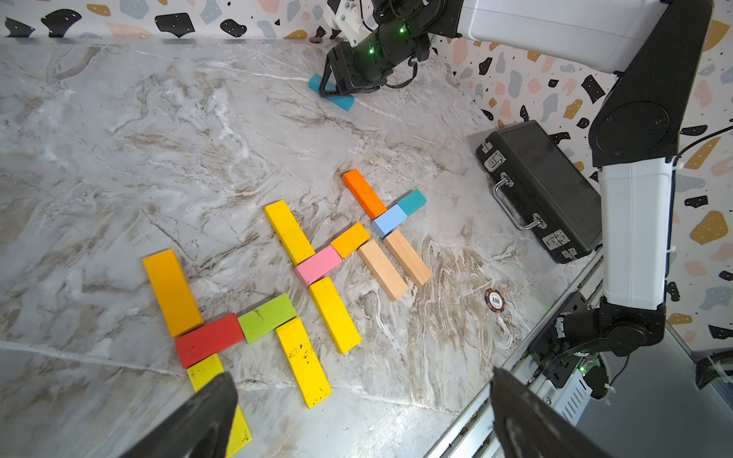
Edge to edge, the red bar at (220, 334) spans 29 mm.
The breadth of the green block at (273, 313) is about 31 mm.
The yellow block at (304, 361) and the red bar at (220, 334) sit about 95 mm from each other.
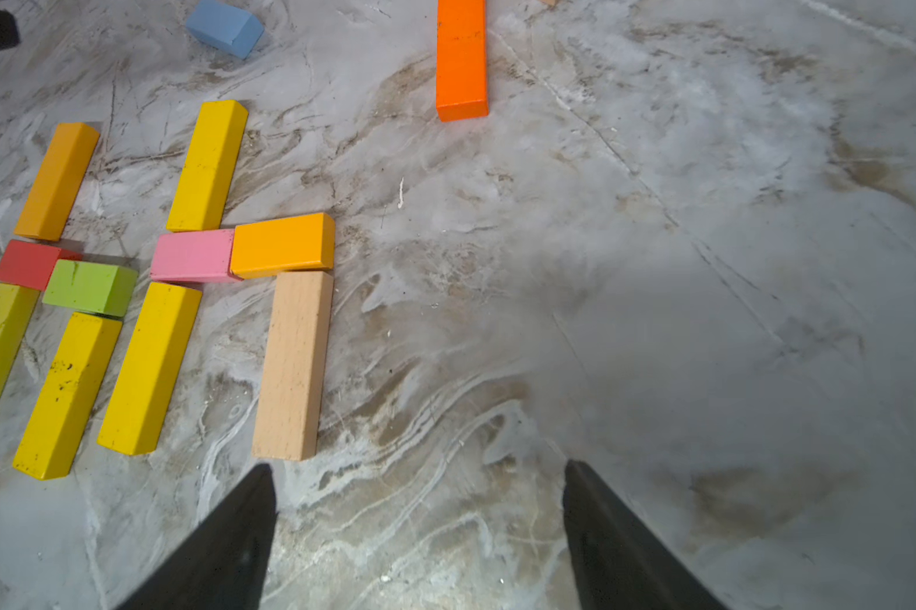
Edge to edge, the light blue block at (217, 24) spans 32 mm.
The small orange block at (462, 17) and the light blue block at (217, 24) sit about 192 mm from each other.
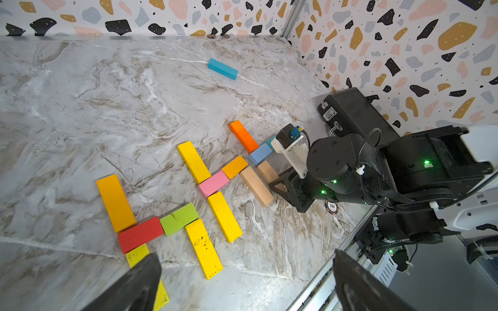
Edge to edge, the red block at (146, 231) spans 30 mm.
The green block at (173, 221) and the red block at (146, 231) sit about 43 mm from each other.
